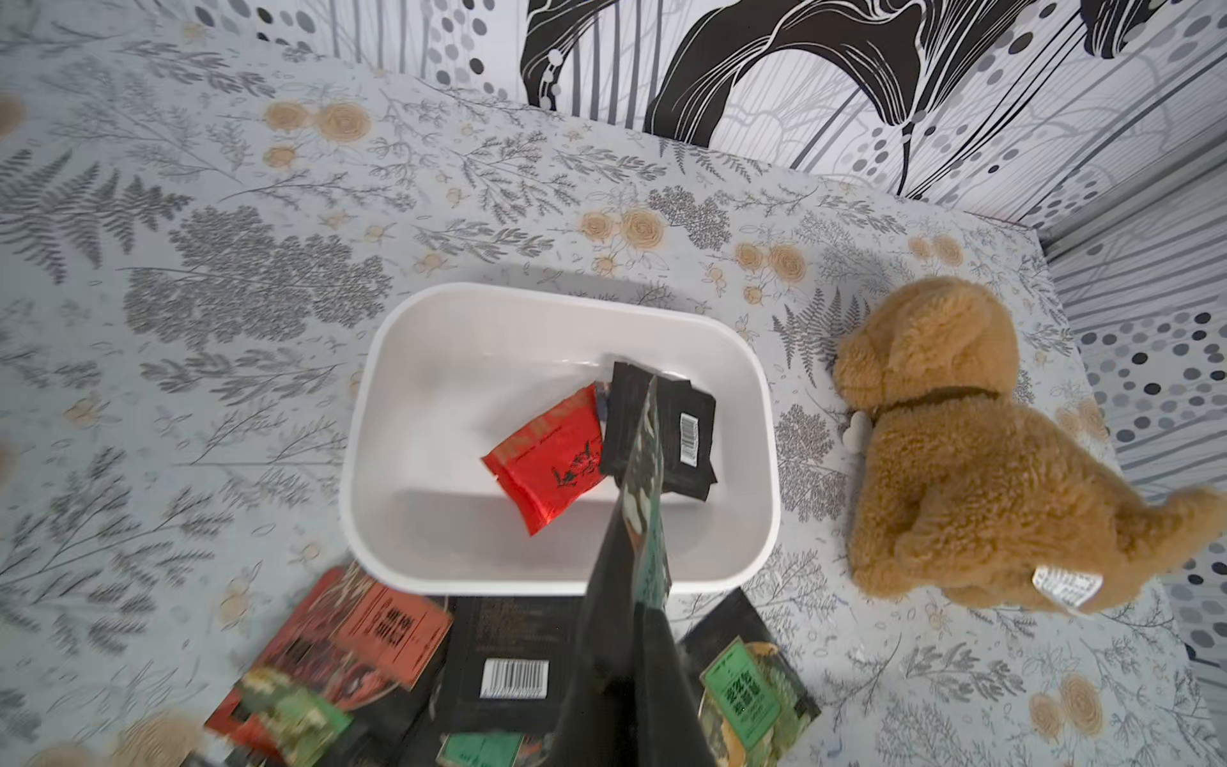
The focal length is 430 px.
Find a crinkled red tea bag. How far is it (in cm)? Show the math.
Position in the image: (550, 457)
Opposite edges: (508, 494), (600, 430)
Size in pixels = √((600 - 508)² + (494 - 430)²) = 112 px
Actual size ≈ 7.1 cm
Depth = focal length · actual size / size in pixels = 430 · 7.1 / 112 = 27.3 cm
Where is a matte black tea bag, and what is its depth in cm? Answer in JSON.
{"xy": [691, 431], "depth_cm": 32.2}
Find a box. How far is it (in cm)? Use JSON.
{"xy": [362, 425], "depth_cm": 22.2}
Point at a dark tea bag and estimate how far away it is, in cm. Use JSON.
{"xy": [640, 505], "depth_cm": 12.0}
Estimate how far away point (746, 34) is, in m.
0.365
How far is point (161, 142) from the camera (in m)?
0.314
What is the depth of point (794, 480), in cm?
34.9
